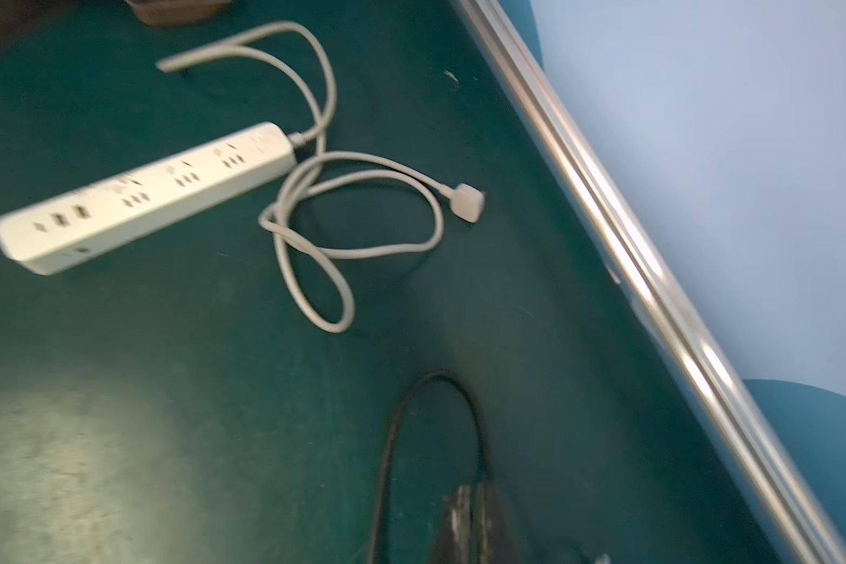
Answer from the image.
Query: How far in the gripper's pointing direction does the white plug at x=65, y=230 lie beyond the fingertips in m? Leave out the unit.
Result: 0.221
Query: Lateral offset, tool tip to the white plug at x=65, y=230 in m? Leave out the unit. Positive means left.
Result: 0.327
